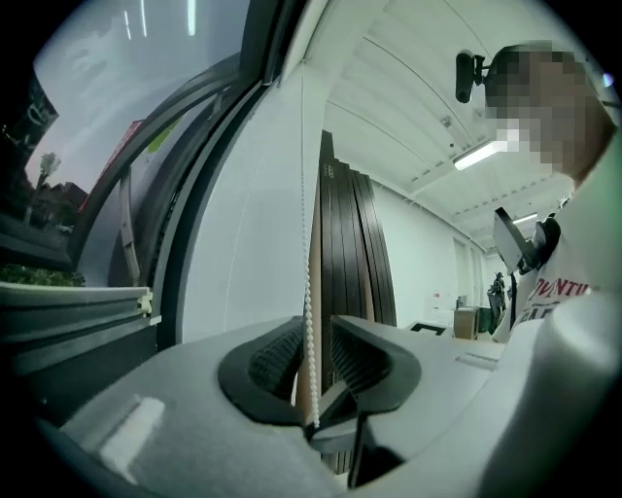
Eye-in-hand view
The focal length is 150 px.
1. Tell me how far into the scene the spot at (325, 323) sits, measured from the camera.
0.366 m
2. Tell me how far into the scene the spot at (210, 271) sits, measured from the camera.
0.256 m
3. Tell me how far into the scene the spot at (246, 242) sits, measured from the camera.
0.293 m
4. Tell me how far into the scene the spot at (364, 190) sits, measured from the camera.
0.686 m
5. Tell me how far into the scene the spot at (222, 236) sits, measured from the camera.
0.278 m
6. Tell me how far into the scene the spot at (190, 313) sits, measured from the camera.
0.224 m
